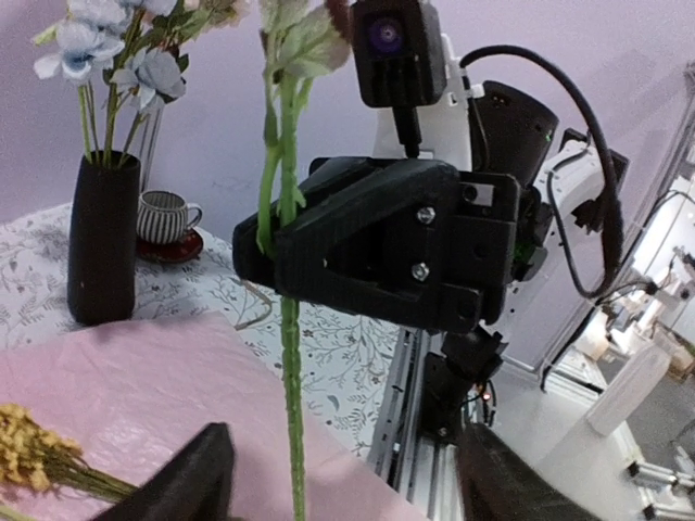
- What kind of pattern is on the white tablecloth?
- A leafy, floral pattern
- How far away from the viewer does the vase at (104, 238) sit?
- ~0.355 metres.
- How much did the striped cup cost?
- Can't tell from the photo
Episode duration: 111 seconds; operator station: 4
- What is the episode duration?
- 111 seconds
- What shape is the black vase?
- Tall and roughly cylindrical
